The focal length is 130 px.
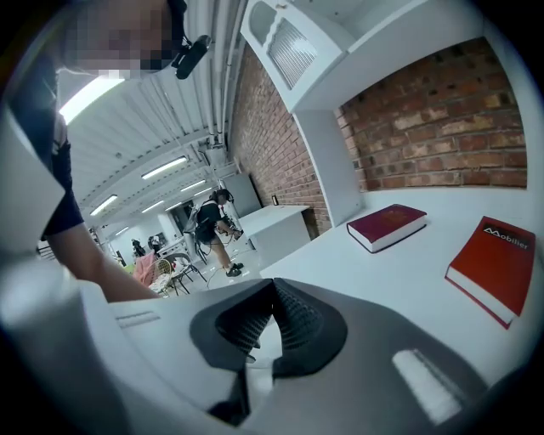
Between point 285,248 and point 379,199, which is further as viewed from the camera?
point 285,248

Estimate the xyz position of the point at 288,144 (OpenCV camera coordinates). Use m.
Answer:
(0.115, -0.598, 0.977)

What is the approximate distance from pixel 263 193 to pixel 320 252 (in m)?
1.81

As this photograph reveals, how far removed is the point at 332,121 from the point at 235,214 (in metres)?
2.13

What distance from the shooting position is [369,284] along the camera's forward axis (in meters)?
0.22

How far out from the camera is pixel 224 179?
2.16 m

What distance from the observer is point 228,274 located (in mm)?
1732

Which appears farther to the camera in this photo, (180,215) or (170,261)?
(180,215)

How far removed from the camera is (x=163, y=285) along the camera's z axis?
1.17 meters

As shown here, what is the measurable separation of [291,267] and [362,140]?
63.0cm

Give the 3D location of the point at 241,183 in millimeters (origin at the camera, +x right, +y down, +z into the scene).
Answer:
(-598, -593, 2270)

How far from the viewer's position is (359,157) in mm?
537

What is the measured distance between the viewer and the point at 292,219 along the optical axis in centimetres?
104.3

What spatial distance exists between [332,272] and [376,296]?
0.415 ft

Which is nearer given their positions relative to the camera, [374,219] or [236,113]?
[374,219]

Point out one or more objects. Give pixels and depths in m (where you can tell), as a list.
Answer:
- brick wall (425,127)
- person (213,222): 1.705 m

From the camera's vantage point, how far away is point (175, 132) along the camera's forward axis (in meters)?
1.89

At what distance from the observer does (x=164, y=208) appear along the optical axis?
10.131 feet
